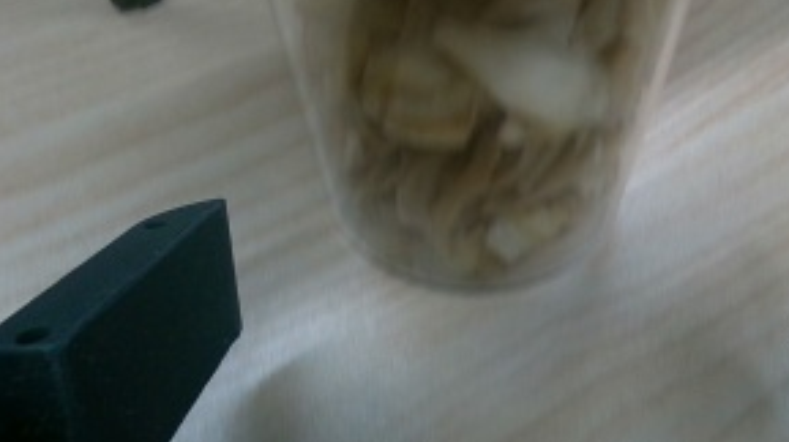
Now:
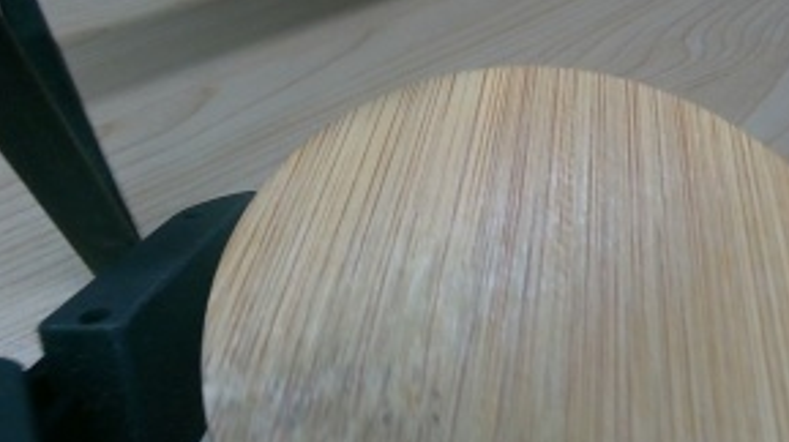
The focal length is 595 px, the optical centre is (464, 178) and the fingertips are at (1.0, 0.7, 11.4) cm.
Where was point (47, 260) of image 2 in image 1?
out of view
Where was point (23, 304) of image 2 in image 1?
[44, 28]
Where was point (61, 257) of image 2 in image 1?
out of view
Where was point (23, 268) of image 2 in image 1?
[44, 4]
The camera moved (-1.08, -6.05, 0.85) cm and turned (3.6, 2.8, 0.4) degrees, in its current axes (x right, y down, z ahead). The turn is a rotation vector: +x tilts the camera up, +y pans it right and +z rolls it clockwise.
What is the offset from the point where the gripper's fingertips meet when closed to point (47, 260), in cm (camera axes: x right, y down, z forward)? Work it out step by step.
In image 1: out of view, so can't triangulate
Depth ≈ 15.3 cm
Right of the camera = (x − centre x) × depth / focal length = (47 − 464) × 15.3 / 595 = -10.7 cm
Down from the camera = (y − centre y) × depth / focal length = (260 − 178) × 15.3 / 595 = 2.1 cm
Offset = (right, down, depth) − fingertips = (-10.7, 2.1, 15.3) − (1.0, 0.7, 11.4) = (-11.7, 1.4, 3.9) cm
If I closed now, would that point be between the fingertips? no
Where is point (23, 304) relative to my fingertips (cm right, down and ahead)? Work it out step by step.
In image 1: (44, 28)
Lens distortion: small
Corrected for the turn = (44, 28) rotated by (-3.6, -2.8, -0.4) degrees = (4, 66)
Disparity in y = 66 − 304 = -238 px
Pixels from centre = 66 − 178 = -112 px
Depth = (focal length × move down − pixels from centre × move ahead) / disparity = (595 × (-6.05) − (-112) × 0.85) / (-238) = (-3599.75 − (-95.2)) / (-238) = -3504.55 / (-238) = 14.7 cm
Right of the camera = (x − centre x) × depth / focal length = (23 − 464) × 14.7 / 595 = -10.9 cm
Down from the camera = (y − centre y) × depth / focal length = (304 − 178) × 14.7 / 595 = 3.1 cm
Offset = (right, down, depth) − fingertips = (-10.9, 3.1, 14.7) − (1.0, 0.7, 11.4) = (-11.9, 2.4, 3.3) cm
If I closed now, would that point be between the fingertips? no
